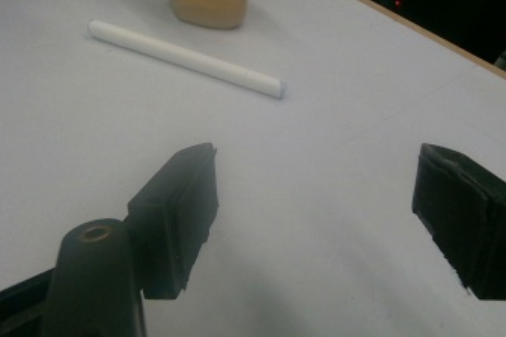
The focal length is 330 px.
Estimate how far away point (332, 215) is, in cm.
16.8
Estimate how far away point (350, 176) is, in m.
0.193
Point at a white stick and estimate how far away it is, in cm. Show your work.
Position in the image: (107, 32)
Edge pixels: (88, 26), (284, 90)
Span in pixels = sqrt((284 - 88)**2 + (90 - 26)**2) = 206 px
True span ~ 14.6 cm
Depth = focal length * true span / span in pixels = 330 * 14.6 / 206 = 23.4 cm
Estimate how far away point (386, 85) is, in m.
0.292
